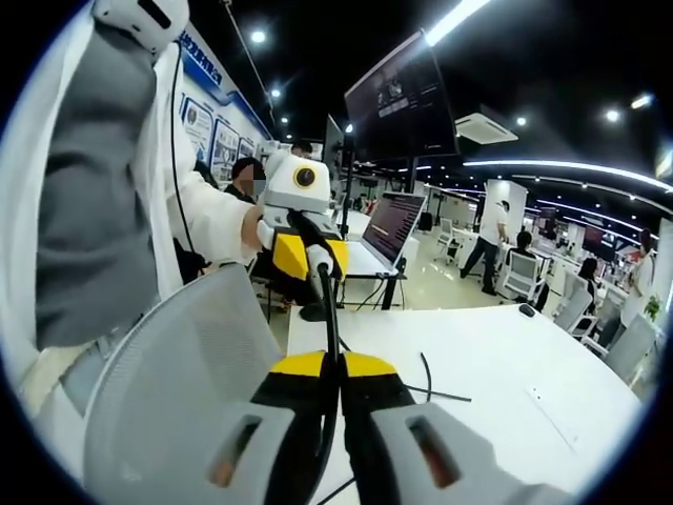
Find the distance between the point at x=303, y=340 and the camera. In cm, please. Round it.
51 cm.
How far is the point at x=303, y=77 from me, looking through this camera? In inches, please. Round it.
96 in.
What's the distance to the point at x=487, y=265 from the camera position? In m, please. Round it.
3.02 m.
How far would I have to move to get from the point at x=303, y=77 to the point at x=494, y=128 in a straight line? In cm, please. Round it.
291 cm.
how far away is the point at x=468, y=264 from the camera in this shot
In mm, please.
3458 mm.
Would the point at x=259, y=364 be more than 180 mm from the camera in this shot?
Yes.
